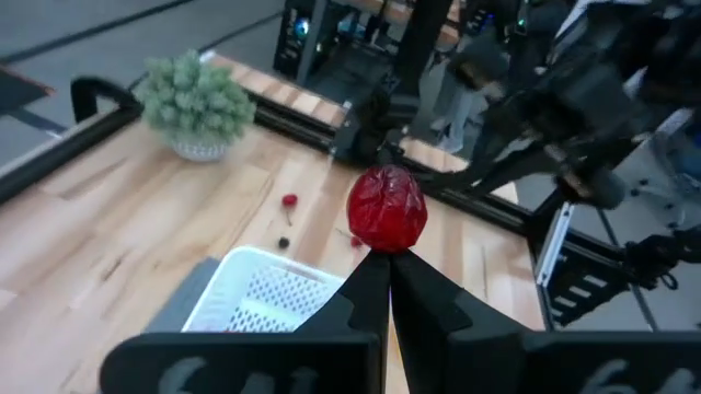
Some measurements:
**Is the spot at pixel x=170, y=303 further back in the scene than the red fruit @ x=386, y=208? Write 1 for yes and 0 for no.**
1

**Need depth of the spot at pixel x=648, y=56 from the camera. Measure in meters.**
About 0.268 m

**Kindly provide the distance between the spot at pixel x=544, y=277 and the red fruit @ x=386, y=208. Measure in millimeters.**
About 627 mm

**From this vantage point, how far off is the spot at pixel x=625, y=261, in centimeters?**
About 71.1 cm

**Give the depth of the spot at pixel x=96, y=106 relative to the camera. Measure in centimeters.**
About 55.6 cm

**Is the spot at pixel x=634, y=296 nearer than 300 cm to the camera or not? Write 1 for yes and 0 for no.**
1

